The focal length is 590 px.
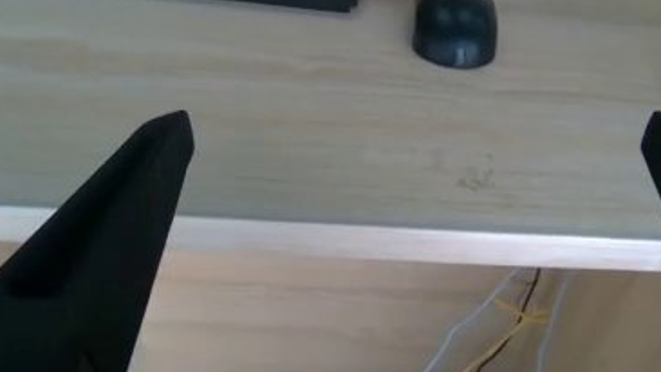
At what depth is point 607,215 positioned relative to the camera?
232 mm

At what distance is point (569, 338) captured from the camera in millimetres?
817

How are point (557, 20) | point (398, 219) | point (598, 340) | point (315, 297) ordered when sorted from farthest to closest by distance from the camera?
point (315, 297)
point (598, 340)
point (557, 20)
point (398, 219)

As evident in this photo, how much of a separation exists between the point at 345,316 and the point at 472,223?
74.9cm

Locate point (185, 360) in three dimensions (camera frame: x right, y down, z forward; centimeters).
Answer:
(-24.4, 29.7, 103.9)

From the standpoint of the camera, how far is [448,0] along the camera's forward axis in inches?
12.81

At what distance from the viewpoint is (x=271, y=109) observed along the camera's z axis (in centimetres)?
27.3

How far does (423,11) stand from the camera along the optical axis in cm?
32.7

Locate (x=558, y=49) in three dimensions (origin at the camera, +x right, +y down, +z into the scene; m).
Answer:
(0.140, -0.083, 0.340)

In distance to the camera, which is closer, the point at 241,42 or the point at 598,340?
the point at 241,42

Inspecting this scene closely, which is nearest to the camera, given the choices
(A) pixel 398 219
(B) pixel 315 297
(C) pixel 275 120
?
(A) pixel 398 219

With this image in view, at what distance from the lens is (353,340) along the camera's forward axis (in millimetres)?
989

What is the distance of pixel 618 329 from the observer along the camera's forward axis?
2.283ft

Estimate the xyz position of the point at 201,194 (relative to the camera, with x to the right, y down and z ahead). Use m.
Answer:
(-0.048, 0.003, 0.228)

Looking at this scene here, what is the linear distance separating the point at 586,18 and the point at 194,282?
0.700 meters

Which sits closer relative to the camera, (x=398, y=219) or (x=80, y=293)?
(x=80, y=293)

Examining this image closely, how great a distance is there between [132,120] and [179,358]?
856 millimetres

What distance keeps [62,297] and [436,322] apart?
3.004 ft

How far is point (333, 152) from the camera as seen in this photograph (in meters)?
0.252

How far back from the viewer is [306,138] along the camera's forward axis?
259 mm

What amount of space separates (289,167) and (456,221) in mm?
71

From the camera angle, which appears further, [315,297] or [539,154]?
[315,297]

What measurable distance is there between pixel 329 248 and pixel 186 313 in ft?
2.575
